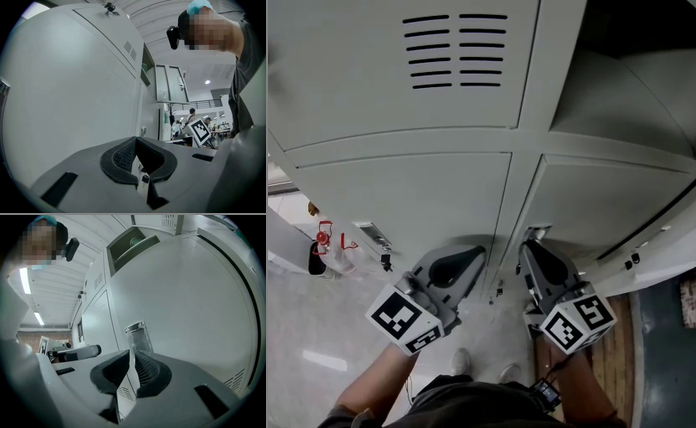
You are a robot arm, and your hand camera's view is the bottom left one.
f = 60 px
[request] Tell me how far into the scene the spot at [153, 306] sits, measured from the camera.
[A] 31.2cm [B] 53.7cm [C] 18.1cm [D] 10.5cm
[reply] [D]
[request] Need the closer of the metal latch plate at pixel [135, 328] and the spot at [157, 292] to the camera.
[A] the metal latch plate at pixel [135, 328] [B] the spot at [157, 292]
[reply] [B]
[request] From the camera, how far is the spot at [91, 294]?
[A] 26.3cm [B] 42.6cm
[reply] [A]
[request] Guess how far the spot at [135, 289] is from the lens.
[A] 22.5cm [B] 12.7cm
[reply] [B]
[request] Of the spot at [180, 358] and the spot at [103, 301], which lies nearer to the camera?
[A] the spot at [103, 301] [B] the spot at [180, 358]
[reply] [B]
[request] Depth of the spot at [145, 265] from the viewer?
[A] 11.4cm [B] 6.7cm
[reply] [A]
